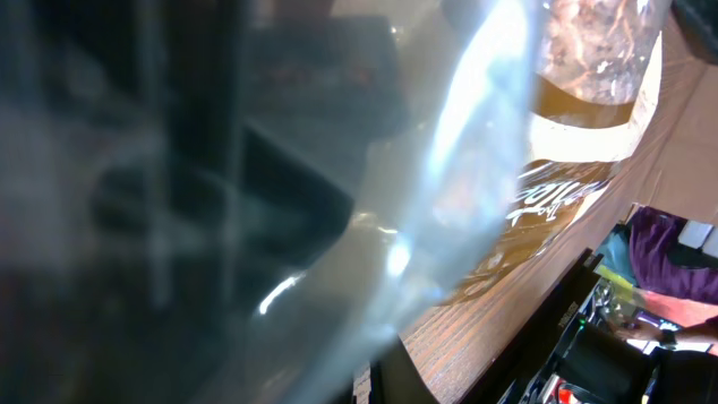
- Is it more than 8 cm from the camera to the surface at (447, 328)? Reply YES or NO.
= YES.
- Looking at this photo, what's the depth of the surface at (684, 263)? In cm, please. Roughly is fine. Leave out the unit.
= 91
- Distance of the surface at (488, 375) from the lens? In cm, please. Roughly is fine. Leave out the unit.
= 29
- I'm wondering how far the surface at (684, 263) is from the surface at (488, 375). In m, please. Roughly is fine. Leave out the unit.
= 0.95
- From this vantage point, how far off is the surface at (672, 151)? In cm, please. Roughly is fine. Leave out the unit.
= 64
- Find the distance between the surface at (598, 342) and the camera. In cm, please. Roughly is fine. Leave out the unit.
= 33
